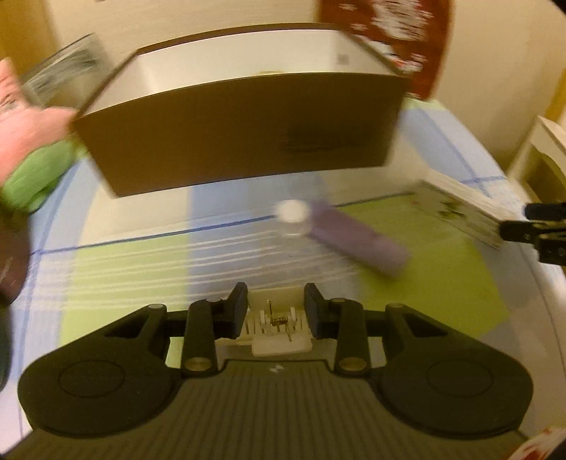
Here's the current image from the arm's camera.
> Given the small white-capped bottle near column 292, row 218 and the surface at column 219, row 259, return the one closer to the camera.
The small white-capped bottle near column 292, row 218 sits closer.
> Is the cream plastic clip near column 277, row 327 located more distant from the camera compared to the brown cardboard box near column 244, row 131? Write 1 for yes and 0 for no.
0
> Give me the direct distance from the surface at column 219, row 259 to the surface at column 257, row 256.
That's roughly 3.5 centimeters.
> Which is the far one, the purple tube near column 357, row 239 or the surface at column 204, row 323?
The farther one is the purple tube near column 357, row 239.
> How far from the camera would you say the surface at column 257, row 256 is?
23.7 centimeters or so.
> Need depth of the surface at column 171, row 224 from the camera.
Maybe 26.1 centimeters.
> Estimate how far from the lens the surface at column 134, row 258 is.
Estimated at 23.8 centimeters.
